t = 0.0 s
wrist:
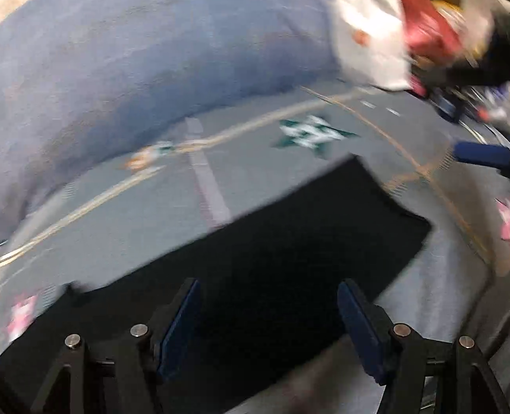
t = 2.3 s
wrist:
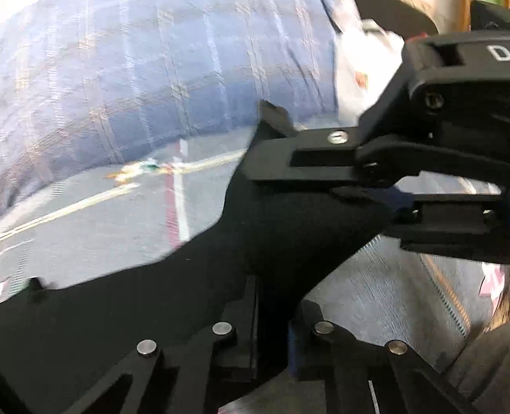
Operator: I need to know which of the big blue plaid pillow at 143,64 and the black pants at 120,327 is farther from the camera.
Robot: big blue plaid pillow
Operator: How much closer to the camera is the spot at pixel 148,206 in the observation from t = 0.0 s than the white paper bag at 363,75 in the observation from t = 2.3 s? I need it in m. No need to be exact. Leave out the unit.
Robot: 0.13
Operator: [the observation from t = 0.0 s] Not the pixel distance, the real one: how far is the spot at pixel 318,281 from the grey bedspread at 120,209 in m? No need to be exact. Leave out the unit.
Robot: 0.25
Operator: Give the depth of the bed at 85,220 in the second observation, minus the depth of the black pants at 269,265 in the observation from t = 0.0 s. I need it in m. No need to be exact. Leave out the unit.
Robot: 0.07
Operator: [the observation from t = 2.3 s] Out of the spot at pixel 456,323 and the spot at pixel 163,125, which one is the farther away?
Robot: spot at pixel 163,125
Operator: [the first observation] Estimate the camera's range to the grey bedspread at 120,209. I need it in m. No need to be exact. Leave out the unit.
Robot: 0.27
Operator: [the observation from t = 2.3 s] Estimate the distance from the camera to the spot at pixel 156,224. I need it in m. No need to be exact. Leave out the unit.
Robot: 0.25
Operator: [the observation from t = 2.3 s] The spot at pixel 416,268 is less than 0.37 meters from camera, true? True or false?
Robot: True
